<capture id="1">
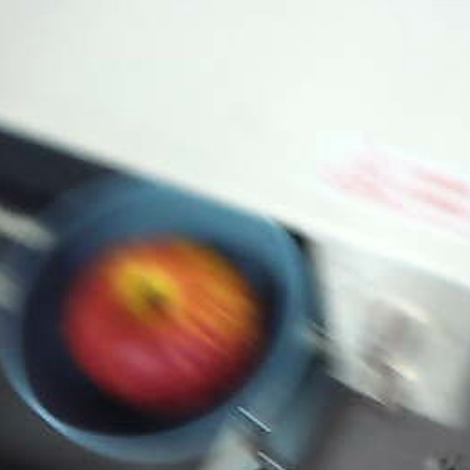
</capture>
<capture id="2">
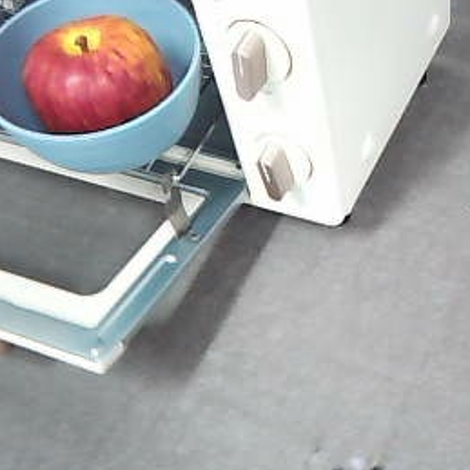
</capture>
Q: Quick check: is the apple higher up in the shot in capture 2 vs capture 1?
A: yes
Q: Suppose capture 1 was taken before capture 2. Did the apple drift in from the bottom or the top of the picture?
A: the bottom
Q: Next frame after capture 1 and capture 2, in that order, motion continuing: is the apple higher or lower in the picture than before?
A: higher
